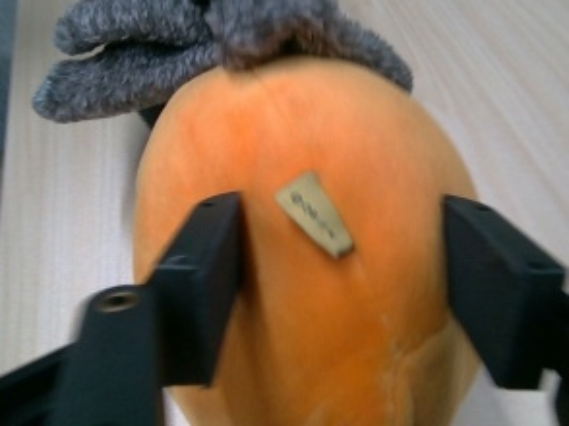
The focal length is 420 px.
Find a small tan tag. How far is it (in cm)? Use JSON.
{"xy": [302, 198], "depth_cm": 8.5}
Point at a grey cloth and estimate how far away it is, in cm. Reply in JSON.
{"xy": [279, 18], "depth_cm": 12.2}
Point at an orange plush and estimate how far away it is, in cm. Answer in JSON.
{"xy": [347, 353], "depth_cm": 8.1}
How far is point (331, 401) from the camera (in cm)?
7.9
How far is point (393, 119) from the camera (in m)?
0.097
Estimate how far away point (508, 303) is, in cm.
7.0
